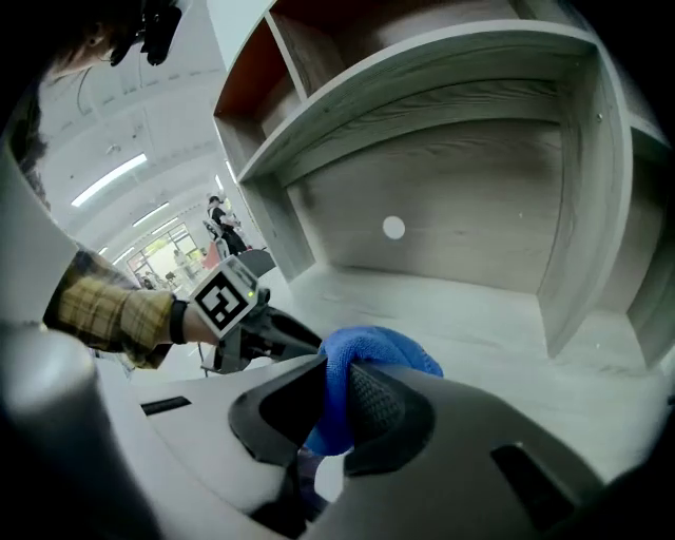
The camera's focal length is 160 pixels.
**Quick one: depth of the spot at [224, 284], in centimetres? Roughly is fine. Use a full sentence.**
Measured from the camera, the spot at [224, 284] is 16 centimetres away.

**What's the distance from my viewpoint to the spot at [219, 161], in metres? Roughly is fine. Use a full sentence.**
The camera sees the spot at [219, 161] at a depth of 2.46 metres.

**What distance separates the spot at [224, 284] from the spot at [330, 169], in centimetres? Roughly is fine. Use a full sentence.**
The straight-line distance between the spot at [224, 284] and the spot at [330, 169] is 31 centimetres.

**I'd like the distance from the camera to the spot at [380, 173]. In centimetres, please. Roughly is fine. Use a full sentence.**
From where the picture was taken, the spot at [380, 173] is about 26 centimetres away.

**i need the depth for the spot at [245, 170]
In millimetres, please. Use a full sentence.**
The depth of the spot at [245, 170] is 289 millimetres.

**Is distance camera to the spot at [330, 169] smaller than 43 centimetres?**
Yes.

